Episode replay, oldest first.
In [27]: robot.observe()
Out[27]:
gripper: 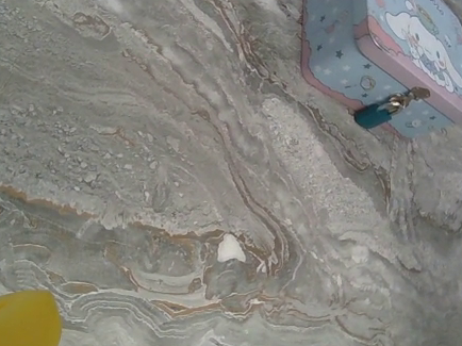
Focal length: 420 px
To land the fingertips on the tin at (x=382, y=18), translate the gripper 3.7 inches to the right, 1.1 inches up and 11.1 inches forward.
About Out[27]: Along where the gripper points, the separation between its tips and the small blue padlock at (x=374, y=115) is 12.0 inches.
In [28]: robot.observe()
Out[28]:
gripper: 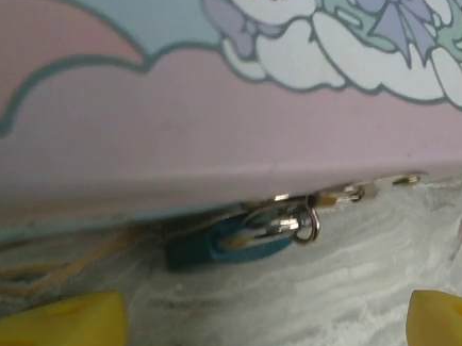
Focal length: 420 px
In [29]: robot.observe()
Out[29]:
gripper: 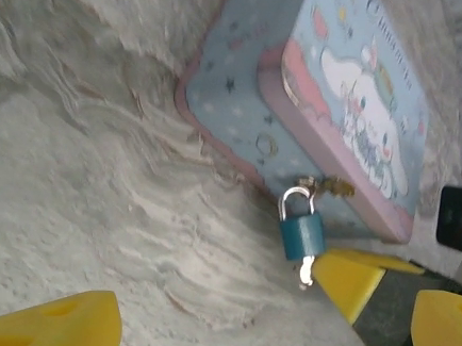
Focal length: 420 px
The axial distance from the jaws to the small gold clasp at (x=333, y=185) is 5.2 inches.
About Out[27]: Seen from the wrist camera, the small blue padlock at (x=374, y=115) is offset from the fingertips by 4.0 inches to the right.
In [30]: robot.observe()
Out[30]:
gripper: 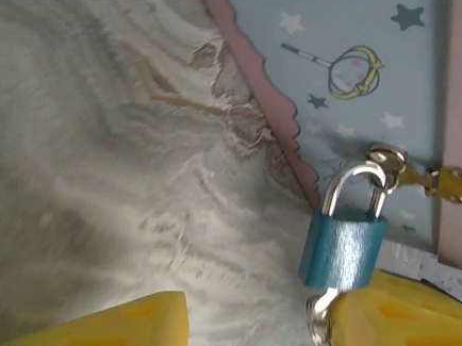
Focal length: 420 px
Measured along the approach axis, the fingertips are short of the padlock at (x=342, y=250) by 1.4 inches.
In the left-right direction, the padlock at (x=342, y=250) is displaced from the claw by 0.9 inches to the right.
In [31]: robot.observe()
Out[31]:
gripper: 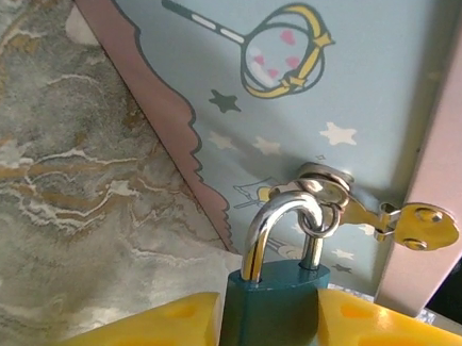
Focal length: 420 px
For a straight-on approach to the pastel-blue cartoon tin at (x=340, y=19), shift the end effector 0.4 inches to the right and 2.5 inches up.
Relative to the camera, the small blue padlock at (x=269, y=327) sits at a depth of 3.4 inches.
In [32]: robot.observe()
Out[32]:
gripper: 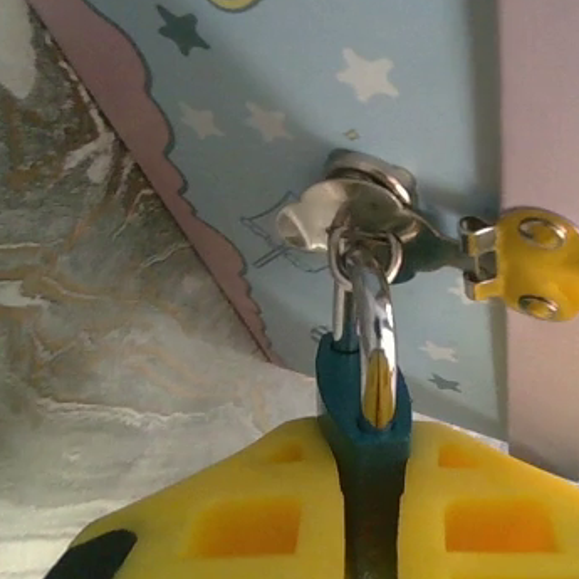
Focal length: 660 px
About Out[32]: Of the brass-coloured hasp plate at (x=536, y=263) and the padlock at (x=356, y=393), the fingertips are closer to the padlock.
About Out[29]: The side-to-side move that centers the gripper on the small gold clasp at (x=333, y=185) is 1.5 inches to the right.
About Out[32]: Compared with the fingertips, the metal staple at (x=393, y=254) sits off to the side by 0.1 inches to the right.
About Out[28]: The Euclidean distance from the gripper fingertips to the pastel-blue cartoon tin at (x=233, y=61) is 2.6 inches.
